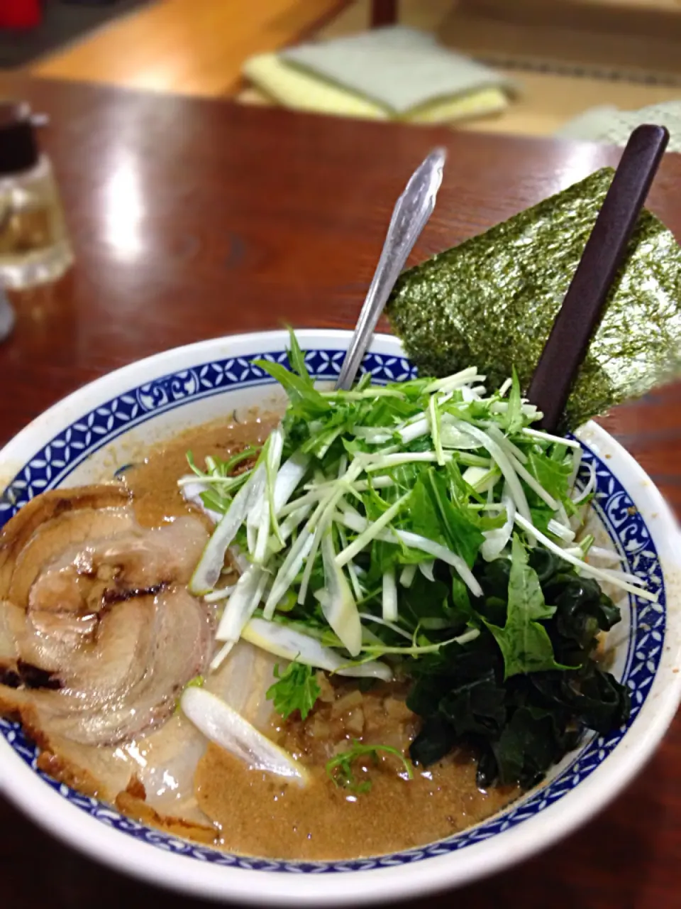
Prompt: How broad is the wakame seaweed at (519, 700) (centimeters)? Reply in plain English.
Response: To fit around the wakame seaweed at (519, 700), the fingers should spread 5.4 cm.

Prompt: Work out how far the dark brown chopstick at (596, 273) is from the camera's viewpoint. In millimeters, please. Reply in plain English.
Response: The range from the camera to the dark brown chopstick at (596, 273) is 383 mm.

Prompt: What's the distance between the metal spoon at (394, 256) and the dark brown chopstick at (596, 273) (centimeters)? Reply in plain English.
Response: In the real scene, the metal spoon at (394, 256) and the dark brown chopstick at (596, 273) are separated by 7.0 cm, point to point.

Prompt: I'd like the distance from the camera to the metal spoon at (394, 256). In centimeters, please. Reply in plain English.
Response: Along the camera's viewing axis, the metal spoon at (394, 256) is 40.3 cm out.

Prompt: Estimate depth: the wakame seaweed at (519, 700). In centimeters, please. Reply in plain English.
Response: The estimated depth of the wakame seaweed at (519, 700) from the camera is 35.8 cm.

